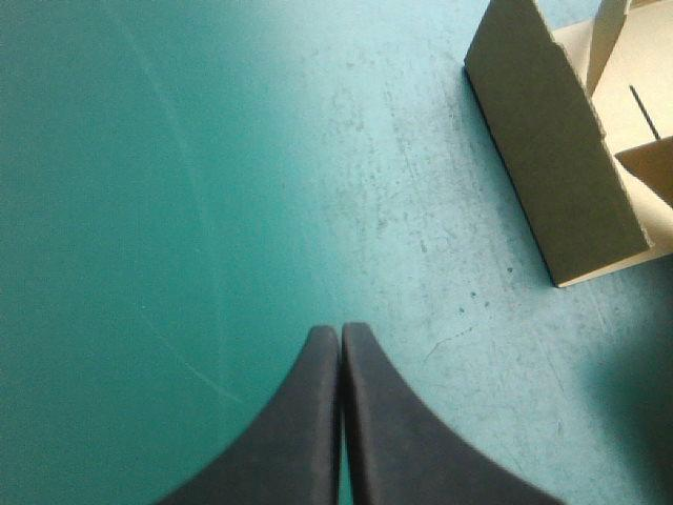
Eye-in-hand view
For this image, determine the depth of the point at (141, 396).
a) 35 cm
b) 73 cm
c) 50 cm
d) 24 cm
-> a) 35 cm
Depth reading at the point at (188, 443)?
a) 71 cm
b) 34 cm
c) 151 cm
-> b) 34 cm
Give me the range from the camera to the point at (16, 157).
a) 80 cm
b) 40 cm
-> b) 40 cm
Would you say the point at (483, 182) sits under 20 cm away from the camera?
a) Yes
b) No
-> b) No
